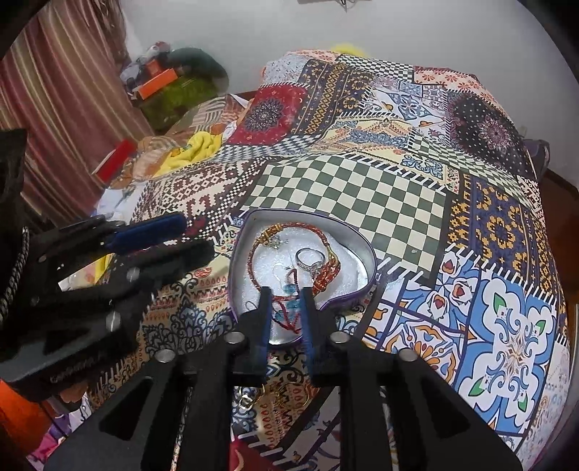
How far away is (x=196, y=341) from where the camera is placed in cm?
16.4

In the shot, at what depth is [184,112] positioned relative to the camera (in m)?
1.05

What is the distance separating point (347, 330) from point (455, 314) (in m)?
0.09

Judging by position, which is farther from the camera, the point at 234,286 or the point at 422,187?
the point at 422,187

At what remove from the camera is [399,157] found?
0.22 metres

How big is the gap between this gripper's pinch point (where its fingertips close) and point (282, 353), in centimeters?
4.3

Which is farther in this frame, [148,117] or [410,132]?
[148,117]

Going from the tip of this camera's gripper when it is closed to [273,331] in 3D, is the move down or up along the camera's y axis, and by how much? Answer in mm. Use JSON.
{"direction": "down", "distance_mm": 19}

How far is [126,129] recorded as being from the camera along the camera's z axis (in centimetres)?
130.1

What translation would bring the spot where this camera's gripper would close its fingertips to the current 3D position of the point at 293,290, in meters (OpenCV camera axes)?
(0.006, -0.003, 0.016)

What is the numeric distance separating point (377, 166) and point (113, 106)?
1.93 meters

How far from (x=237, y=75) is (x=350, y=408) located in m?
1.83

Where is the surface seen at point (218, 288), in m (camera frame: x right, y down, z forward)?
(-0.056, 0.042, 0.187)

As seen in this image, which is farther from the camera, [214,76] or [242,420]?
[214,76]

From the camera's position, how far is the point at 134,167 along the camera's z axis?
761 mm

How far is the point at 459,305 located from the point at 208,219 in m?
0.27

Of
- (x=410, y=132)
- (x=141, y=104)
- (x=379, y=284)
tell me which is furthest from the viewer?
(x=141, y=104)

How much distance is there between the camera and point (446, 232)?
163 mm

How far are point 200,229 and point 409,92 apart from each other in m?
0.61

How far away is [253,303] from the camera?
0.456ft

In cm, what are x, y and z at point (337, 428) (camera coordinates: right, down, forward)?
(3.4, 11.5, 9.7)

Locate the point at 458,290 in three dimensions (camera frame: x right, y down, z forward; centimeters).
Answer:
(14.2, 4.1, 13.6)

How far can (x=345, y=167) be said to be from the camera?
0.724 feet

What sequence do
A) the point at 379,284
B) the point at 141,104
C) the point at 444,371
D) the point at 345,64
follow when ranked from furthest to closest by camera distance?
1. the point at 141,104
2. the point at 345,64
3. the point at 379,284
4. the point at 444,371

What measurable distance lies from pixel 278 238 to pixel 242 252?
0.03m

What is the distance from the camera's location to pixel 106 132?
1.19 metres

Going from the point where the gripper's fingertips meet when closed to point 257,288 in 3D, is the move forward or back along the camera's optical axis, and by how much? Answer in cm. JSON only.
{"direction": "forward", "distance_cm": 1.9}
